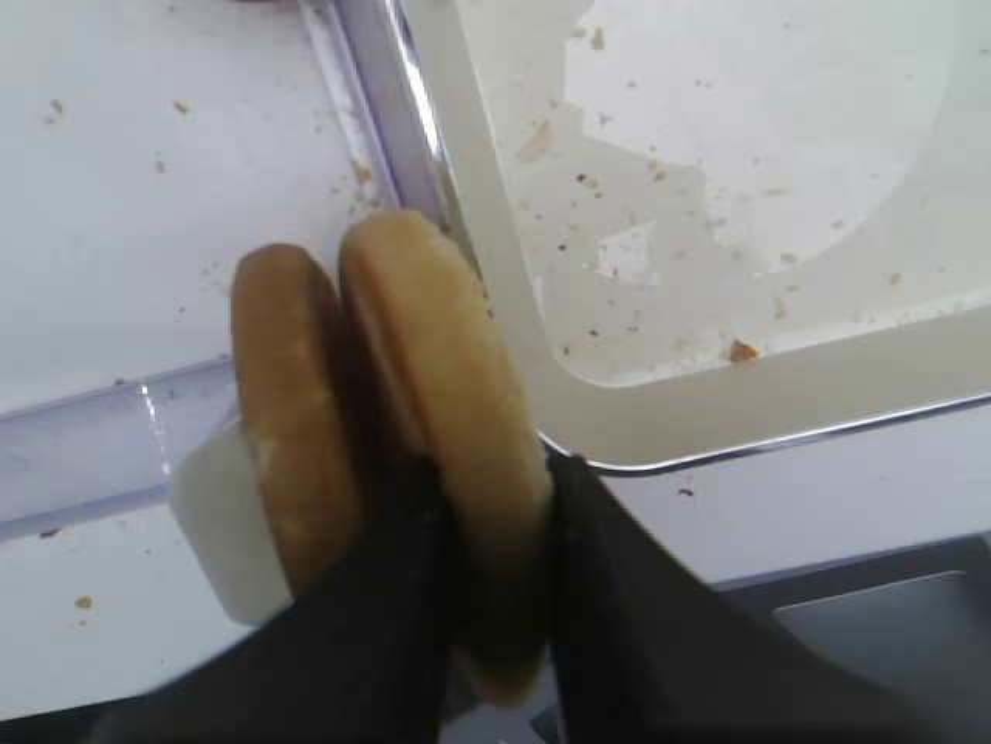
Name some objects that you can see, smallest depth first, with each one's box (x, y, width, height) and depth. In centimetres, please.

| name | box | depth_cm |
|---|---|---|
| clear plastic tray | [0, 0, 444, 541] | 17.2 |
| beige plastic tray | [407, 0, 584, 470] | 17.6 |

